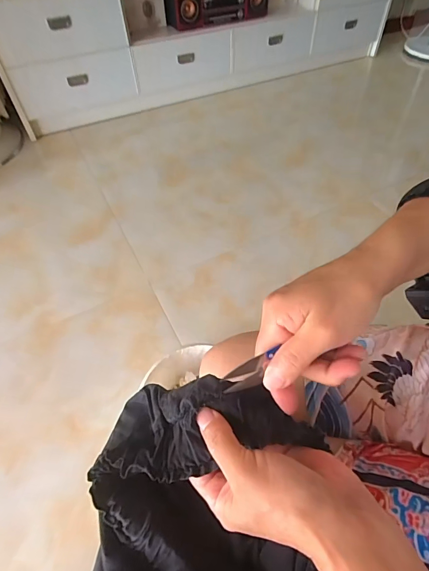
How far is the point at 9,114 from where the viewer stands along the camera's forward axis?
130.9 cm

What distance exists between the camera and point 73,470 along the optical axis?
723 mm

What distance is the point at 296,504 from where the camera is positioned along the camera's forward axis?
0.647ft

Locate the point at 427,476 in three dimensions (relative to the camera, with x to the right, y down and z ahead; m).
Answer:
(0.190, 0.169, 0.306)

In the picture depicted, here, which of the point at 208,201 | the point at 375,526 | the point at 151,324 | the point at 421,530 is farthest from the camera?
the point at 208,201

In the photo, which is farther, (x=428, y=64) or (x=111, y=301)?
(x=428, y=64)

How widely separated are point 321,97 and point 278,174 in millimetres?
723

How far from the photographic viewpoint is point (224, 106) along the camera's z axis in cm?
154.3

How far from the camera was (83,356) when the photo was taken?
887 mm

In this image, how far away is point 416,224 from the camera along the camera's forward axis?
24.4cm

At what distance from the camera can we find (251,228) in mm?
1138

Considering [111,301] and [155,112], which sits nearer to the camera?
[111,301]

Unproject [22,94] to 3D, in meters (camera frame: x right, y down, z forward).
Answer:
(-0.676, -0.682, 1.284)

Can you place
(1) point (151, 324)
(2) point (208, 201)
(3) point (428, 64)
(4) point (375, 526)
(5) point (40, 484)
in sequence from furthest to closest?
(3) point (428, 64), (2) point (208, 201), (1) point (151, 324), (5) point (40, 484), (4) point (375, 526)

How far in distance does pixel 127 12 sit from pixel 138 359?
1335 millimetres

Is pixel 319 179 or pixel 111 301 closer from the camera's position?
pixel 111 301

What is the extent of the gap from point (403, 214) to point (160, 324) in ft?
2.387

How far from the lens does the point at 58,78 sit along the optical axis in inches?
51.13

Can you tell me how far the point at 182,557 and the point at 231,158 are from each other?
1239 mm

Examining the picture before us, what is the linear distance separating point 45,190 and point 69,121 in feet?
1.232

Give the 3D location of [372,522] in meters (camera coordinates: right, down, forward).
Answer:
(0.090, 0.134, 0.197)

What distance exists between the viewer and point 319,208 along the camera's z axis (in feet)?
3.910

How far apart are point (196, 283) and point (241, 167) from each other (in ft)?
1.671
